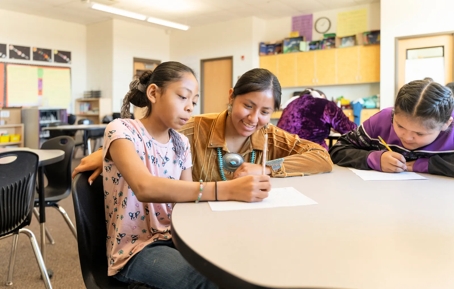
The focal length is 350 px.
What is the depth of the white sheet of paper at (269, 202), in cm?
94.0
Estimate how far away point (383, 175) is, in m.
1.37
